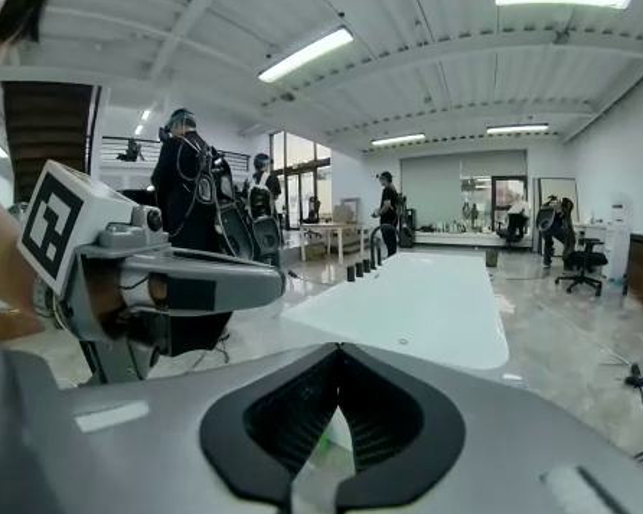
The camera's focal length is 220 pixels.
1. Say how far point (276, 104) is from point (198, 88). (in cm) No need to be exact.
Somewhere around 130 cm.
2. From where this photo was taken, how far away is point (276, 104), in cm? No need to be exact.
I'd estimate 313 cm.
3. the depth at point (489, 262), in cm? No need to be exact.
Maybe 318 cm.
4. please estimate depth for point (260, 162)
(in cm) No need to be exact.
About 264 cm.
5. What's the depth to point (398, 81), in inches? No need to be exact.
The depth is 96 in.
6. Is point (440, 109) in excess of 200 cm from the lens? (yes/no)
Yes
